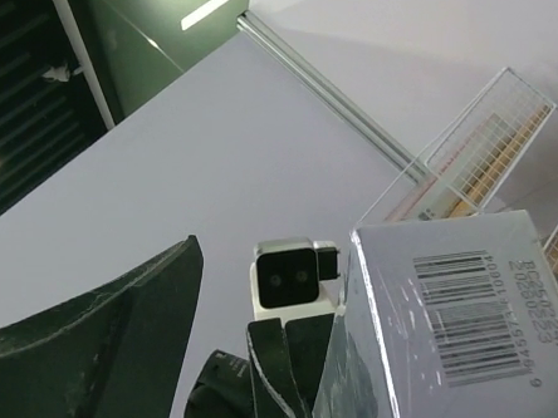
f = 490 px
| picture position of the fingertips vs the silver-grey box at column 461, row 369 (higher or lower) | Higher. |
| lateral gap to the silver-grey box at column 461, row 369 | Right by 20 mm. |
